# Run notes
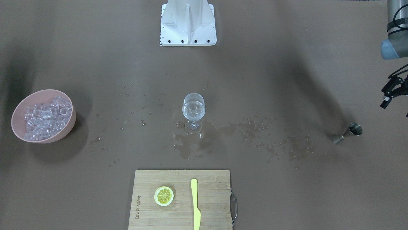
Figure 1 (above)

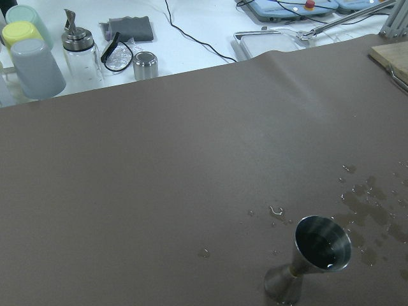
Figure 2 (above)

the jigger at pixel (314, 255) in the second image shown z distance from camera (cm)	26.5
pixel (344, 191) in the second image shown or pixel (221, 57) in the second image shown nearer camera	pixel (344, 191) in the second image shown
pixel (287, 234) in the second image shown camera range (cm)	36.7
